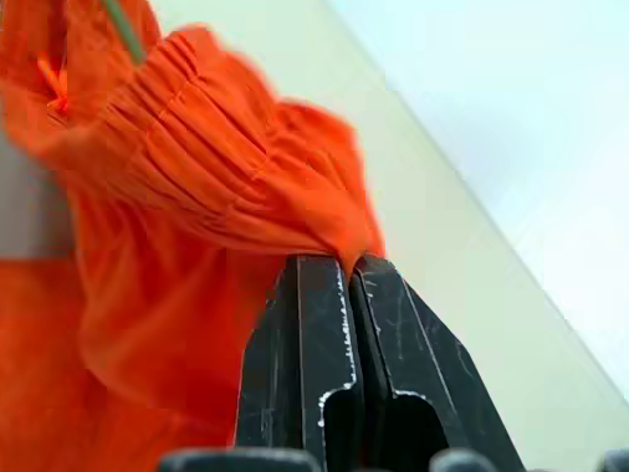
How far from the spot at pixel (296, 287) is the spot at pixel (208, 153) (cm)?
Somewhere around 3.0 cm.
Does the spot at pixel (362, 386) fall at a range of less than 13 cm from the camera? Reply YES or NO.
YES
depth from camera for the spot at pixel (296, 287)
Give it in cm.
Estimated at 7.4 cm.
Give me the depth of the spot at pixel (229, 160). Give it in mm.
It's roughly 85 mm from the lens.
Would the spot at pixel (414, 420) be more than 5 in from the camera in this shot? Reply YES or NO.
NO
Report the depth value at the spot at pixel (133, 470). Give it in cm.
Its depth is about 21.1 cm.
